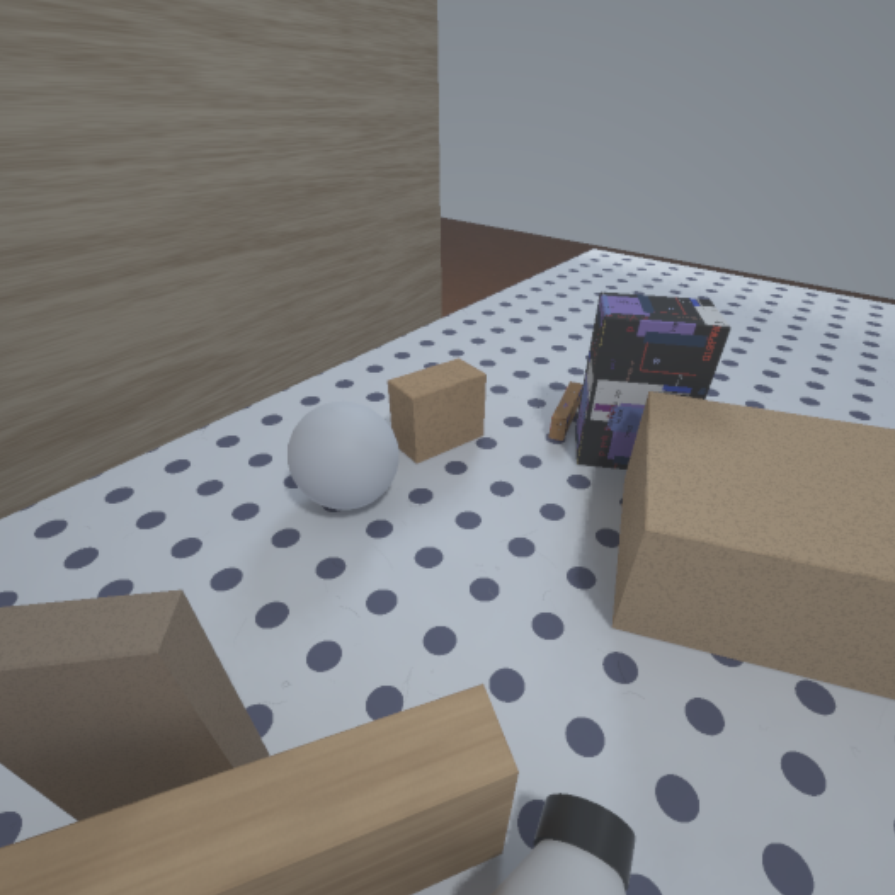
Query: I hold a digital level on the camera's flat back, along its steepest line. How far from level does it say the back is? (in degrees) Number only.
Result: 55
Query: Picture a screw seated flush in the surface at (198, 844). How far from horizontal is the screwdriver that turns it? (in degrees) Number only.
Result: 90
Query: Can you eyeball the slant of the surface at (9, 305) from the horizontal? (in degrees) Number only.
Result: 90
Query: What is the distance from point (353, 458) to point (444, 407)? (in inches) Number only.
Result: 3.6
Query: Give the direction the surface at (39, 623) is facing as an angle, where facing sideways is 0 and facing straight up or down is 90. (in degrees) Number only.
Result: 90
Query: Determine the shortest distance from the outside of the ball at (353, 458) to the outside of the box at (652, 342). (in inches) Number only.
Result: 5.0
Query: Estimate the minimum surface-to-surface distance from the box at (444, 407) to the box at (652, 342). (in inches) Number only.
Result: 2.8
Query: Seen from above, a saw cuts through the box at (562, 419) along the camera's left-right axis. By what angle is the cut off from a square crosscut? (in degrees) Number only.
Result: 24
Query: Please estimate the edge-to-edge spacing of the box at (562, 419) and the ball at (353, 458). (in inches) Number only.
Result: 5.0
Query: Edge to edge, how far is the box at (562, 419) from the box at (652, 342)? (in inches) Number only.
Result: 0.2
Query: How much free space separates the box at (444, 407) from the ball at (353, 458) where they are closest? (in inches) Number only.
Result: 0.8
